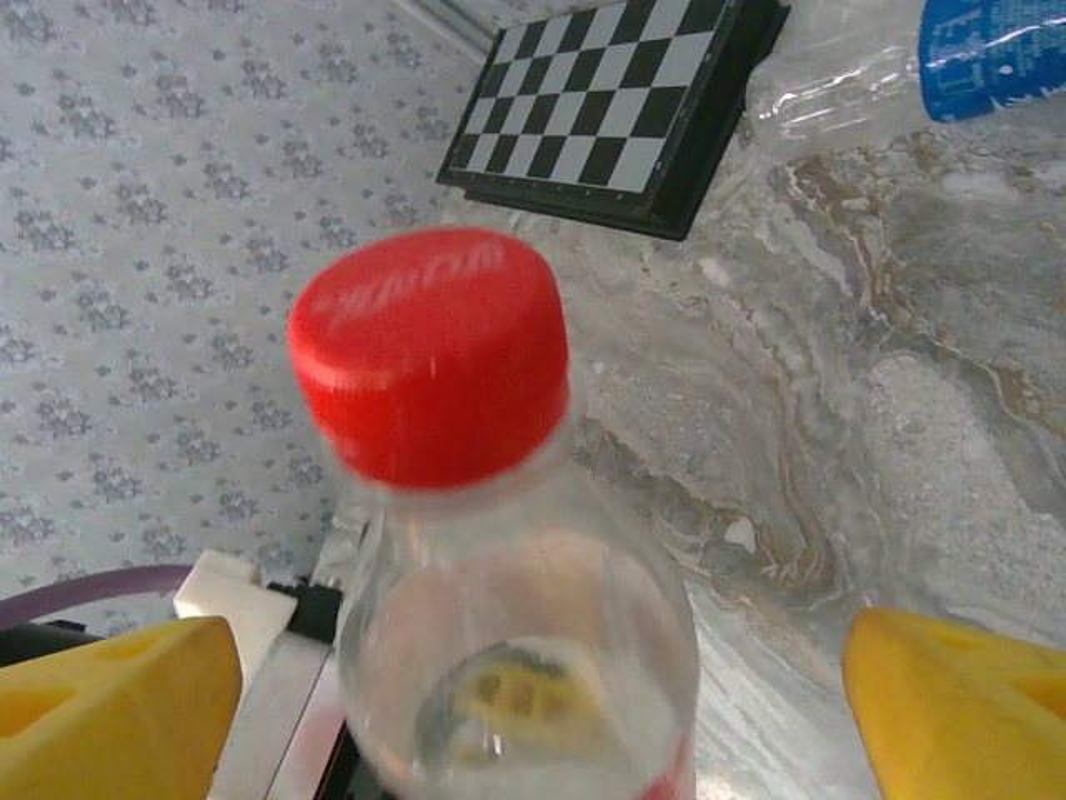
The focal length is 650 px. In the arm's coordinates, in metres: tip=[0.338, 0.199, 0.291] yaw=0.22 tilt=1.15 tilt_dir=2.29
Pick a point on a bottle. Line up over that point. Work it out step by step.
Bottle: pixel (926, 62)
Going straight down, the gripper lands at: (1044, 700)
Gap right in the image ≈ 0.057 m (measured parallel to the ground, though from here the point appears left of the landing spot)
Gap up in the image ≈ 0.273 m
Image right, in the arm's axes = (cos(yaw), sin(yaw)) = (cos(0.22), sin(0.22)) = (0.976, 0.218)
Image up, in the arm's axes = (-sin(yaw), cos(yaw)) = (-0.218, 0.976)
Move = gap right × image right + gap up × image up = 0.057 × (0.976, 0.218) + 0.273 × (-0.218, 0.976) = (-0.004, 0.279) m
Target = tip + move = (0.338, 0.199) + (-0.004, 0.279) = (0.334, 0.478) m
Length of the move = √((-0.004)² + 0.279²) = 0.279 m
Lined up already (within 0.02 m)? 0.279 ≥ 0.02, so no
